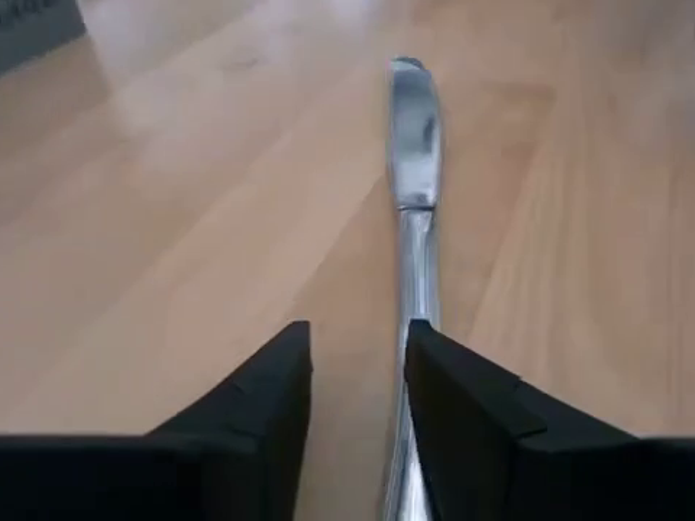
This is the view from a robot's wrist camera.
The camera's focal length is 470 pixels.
### Work out which of the point at (336, 58) and the point at (624, 384) is closer to the camera. Format: JSON
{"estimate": "point at (624, 384)"}

### Measure the point at (459, 282) to the point at (494, 122), straight line. Use cm. A rough figure will do. Format: JSON
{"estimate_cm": 10}

### Which is closer to the camera if you compare the point at (459, 282) and the point at (494, 122)? Format: JSON
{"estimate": "point at (459, 282)"}

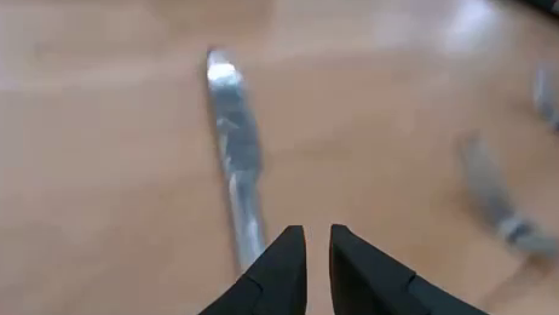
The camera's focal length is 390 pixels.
### Work out which of the point at (506, 5) and the point at (151, 265) is closer to the camera. Format: JSON
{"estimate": "point at (151, 265)"}

### Measure the point at (243, 102) to the point at (78, 125), straight line. Use cm. A rough figure will do. Format: JSON
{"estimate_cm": 9}

### Which is closer to the camera if you compare the point at (53, 241) and the point at (78, 125)? Format: JSON
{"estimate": "point at (53, 241)"}

